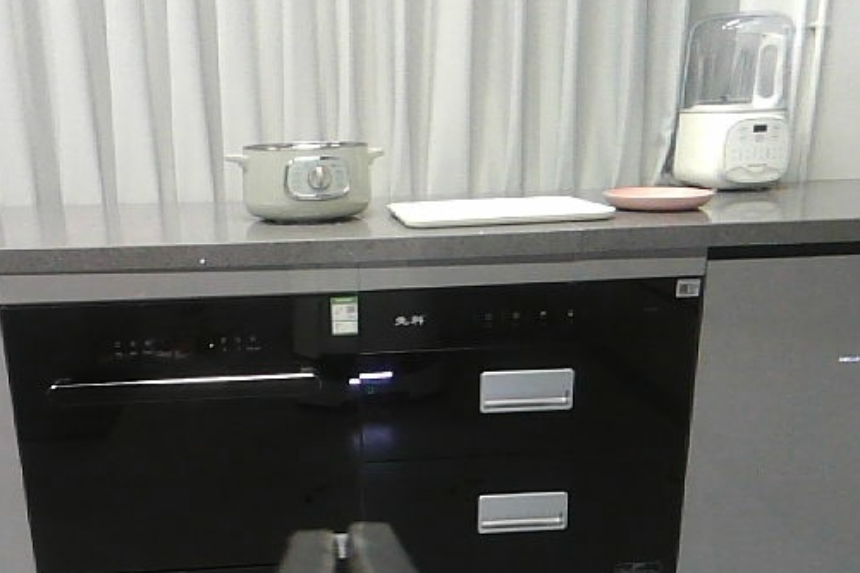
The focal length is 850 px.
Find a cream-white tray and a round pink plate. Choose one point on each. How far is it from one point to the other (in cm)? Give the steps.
Cream-white tray: at (501, 212), depth ~ 155.2 cm
Round pink plate: at (659, 197), depth ~ 154.3 cm
Gap across the image ~ 28.3 cm
Depth gap = 155.2 - 154.3 = 0.9 cm
Distance = sqrt(gap across the image**2 + depth gap**2) = sqrt(28.3**2 + 0.9**2) = 28.3 cm
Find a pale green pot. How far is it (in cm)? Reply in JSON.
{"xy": [305, 179], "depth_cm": 150.8}
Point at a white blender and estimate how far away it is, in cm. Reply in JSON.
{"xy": [737, 100], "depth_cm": 185.3}
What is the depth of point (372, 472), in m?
1.527
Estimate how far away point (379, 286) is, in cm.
142.0
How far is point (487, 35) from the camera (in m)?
1.917
